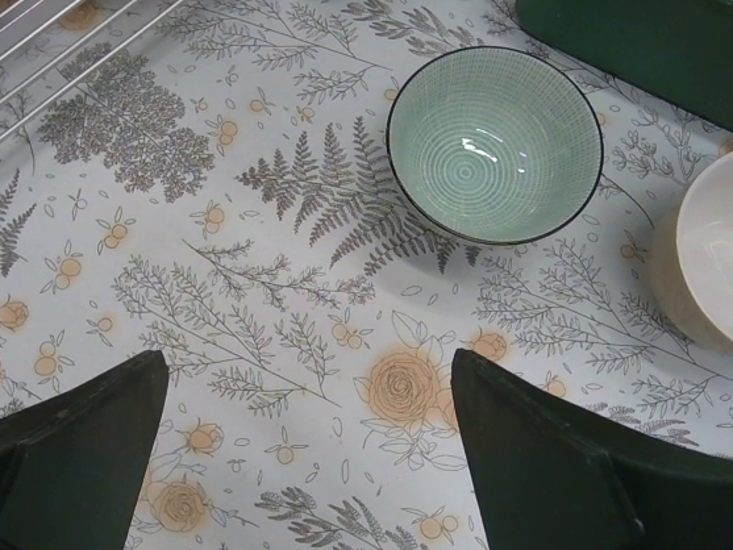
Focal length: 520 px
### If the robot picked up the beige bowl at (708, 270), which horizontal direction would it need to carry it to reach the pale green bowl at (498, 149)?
left

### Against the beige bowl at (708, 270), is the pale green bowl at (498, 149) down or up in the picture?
up

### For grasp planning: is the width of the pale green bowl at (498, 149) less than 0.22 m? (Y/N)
Y

